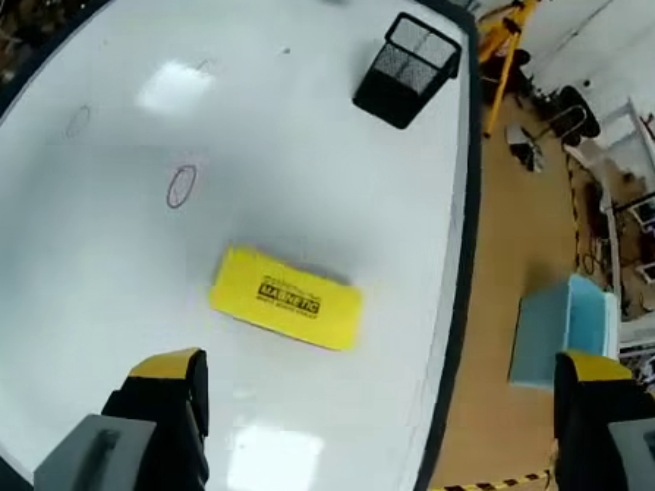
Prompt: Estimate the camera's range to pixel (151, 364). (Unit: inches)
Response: approximately 3 inches

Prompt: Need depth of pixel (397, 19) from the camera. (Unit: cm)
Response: approximately 25 centimetres

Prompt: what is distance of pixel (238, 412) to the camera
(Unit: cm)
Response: approximately 21 centimetres

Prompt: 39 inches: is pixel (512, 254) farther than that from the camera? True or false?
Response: true

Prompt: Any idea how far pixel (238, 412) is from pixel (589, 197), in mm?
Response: approximately 2713 millimetres

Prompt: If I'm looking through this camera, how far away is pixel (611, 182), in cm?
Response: approximately 202 centimetres

